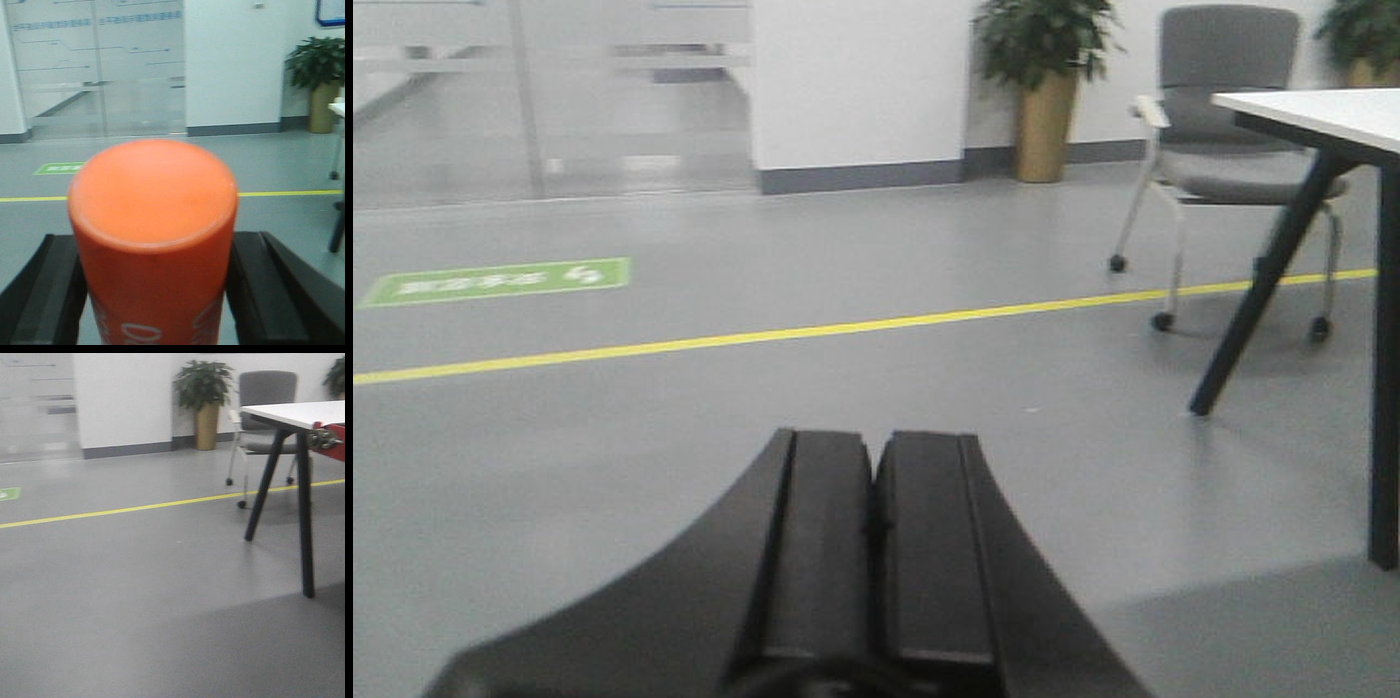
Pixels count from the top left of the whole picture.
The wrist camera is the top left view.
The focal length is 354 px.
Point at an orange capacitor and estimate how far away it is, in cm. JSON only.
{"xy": [152, 229], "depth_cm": 7.9}
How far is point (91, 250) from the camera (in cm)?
8.2
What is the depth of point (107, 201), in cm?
8.6
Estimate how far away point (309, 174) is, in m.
2.583
